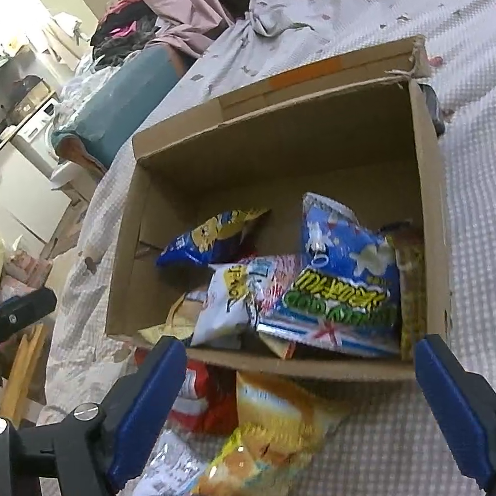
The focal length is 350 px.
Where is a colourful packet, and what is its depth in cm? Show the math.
Pixel: (214, 242)
Opposite edges: (158, 266), (255, 224)
Apparent size = √((255 - 158)² + (266 - 224)²) = 106 px
Actual size ≈ 10.6 cm
Depth = focal length × actual size / apparent size = 350 × 10.6 / 106 = 35.0 cm
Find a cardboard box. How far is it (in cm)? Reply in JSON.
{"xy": [344, 128], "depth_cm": 26.1}
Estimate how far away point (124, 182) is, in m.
0.536
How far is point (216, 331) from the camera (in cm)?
26.2
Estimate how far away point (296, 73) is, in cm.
39.9
